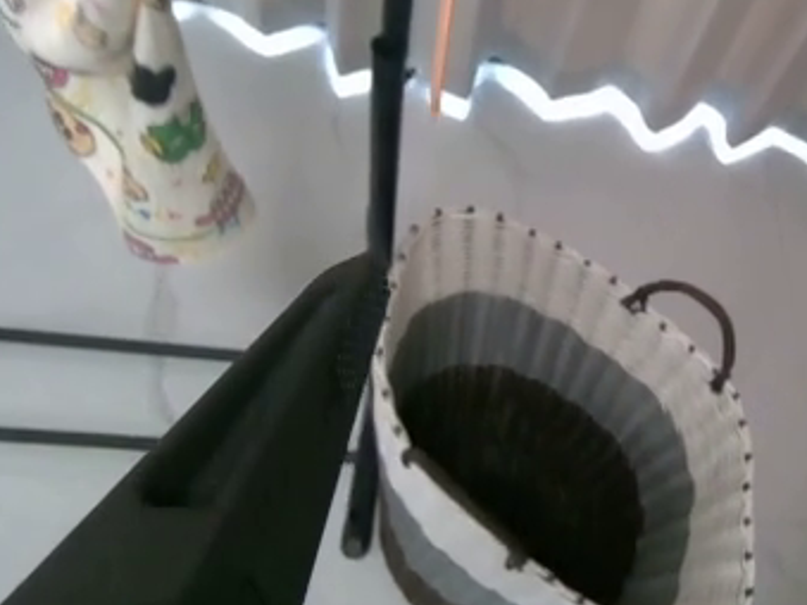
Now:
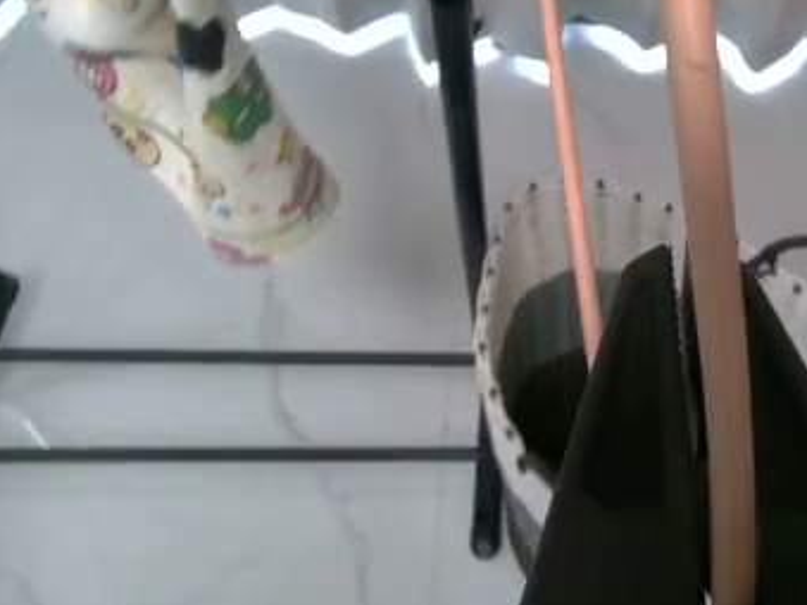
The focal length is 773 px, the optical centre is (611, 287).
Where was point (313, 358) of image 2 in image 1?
[200, 353]
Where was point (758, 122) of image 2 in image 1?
[650, 178]
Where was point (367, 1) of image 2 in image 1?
[289, 7]
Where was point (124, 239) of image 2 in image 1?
[13, 216]
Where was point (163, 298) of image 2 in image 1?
[48, 280]
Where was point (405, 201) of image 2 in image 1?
[309, 211]
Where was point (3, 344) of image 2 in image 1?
out of view
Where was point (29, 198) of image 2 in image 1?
out of view
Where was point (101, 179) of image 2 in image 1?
out of view
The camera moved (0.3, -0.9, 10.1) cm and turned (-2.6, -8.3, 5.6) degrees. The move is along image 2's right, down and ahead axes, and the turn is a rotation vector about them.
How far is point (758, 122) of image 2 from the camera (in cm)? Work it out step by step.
Same point in image 1: (650, 178)
Lens distortion: small
Corrected for the turn = (650, 178) rotated by (2.6, 8.3, -5.6) degrees = (752, 131)
Shift in y = 131 - 122 = 9 px, too small to triangulate
Depth ~ 142.0 cm
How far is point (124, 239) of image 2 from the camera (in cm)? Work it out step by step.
Same point in image 1: (13, 216)
Lens distortion: too large to triangulate
Depth ~ 117.0 cm
